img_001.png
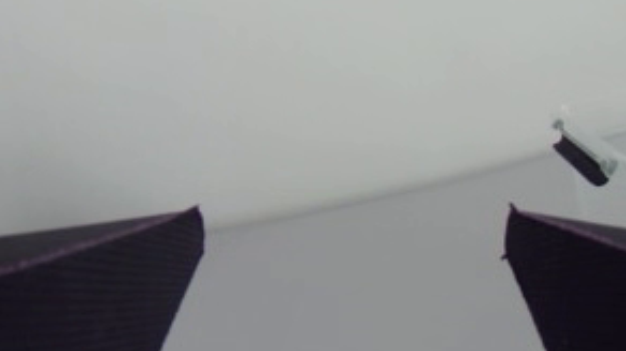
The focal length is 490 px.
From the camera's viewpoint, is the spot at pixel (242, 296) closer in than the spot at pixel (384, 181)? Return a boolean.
true
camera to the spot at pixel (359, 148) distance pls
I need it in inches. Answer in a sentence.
The depth is 30.8 inches.
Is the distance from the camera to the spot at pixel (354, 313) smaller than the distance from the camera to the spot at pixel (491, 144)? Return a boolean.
true
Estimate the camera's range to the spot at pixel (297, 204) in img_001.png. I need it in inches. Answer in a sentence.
It's roughly 32.3 inches from the lens.
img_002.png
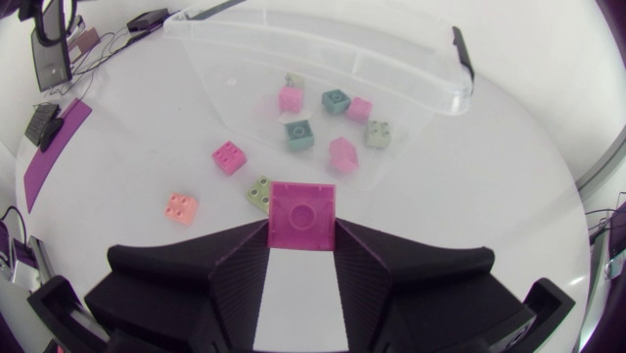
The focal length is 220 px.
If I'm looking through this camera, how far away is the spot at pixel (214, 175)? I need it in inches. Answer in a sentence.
I'd estimate 10.6 inches.
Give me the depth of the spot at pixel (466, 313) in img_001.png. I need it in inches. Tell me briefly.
Around 18.0 inches.
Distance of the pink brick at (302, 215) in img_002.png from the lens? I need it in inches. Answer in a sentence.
It's roughly 4.0 inches from the lens.
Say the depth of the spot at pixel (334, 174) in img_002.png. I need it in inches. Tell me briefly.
Depth: 10.4 inches.
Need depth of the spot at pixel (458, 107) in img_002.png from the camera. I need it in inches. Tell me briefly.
3.9 inches, roughly.
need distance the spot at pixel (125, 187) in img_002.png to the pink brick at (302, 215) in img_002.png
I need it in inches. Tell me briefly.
roughly 12.1 inches
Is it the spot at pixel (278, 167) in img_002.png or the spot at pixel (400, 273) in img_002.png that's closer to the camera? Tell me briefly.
Should be the spot at pixel (400, 273) in img_002.png.
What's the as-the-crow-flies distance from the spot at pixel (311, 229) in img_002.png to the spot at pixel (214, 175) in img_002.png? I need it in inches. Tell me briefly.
Estimated: 8.1 inches.
